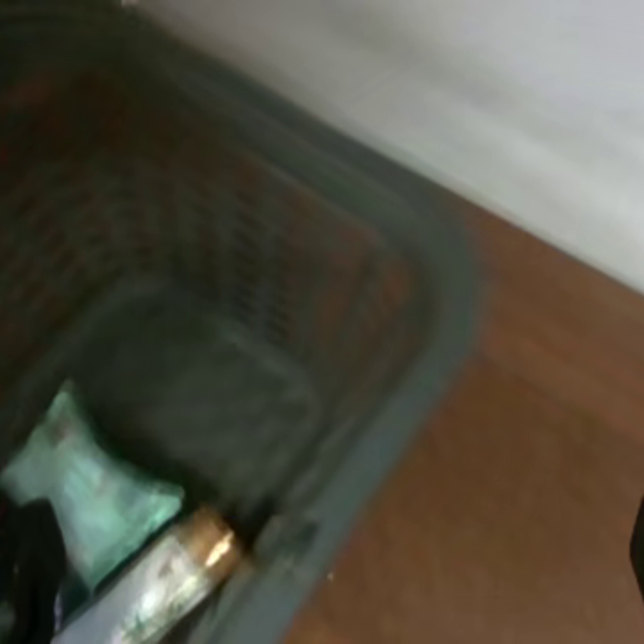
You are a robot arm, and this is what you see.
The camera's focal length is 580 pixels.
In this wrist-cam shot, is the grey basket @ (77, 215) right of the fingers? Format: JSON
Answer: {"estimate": false}
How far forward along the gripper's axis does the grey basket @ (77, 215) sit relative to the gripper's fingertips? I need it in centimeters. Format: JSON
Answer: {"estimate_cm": 33.6}
